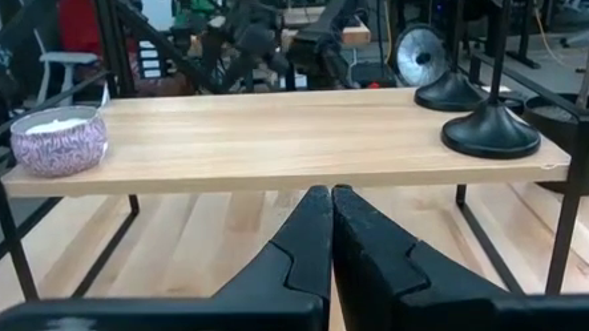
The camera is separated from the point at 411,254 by 7.1 cm.
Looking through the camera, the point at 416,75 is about 350.0 cm away.
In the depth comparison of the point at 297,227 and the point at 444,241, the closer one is the point at 297,227.
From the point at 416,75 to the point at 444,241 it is 326.6 cm.
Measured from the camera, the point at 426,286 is 6.2 cm away.
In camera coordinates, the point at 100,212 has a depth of 53.8 cm.
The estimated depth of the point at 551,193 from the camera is 52.2 cm.
